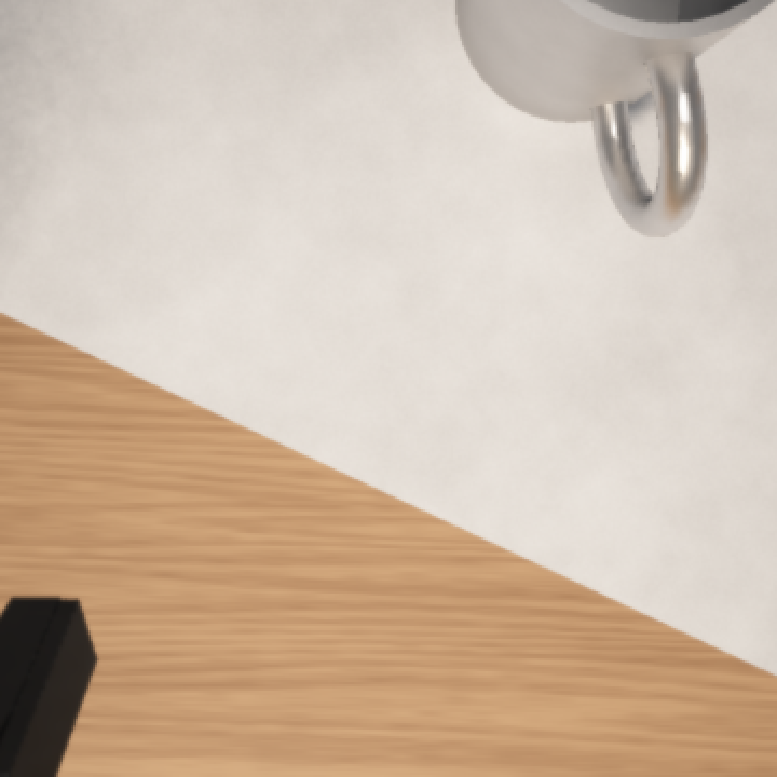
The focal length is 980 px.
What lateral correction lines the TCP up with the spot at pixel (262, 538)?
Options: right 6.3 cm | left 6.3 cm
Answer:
left 6.3 cm
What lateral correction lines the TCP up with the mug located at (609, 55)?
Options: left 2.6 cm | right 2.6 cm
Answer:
right 2.6 cm
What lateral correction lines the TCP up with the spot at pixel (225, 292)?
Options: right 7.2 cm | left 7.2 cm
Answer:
left 7.2 cm
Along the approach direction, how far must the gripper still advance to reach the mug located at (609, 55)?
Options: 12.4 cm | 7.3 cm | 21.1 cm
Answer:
12.4 cm
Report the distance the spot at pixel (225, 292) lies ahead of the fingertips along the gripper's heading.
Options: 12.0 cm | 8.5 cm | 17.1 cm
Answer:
17.1 cm
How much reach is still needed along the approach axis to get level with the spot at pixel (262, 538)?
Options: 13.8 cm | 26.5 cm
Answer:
13.8 cm
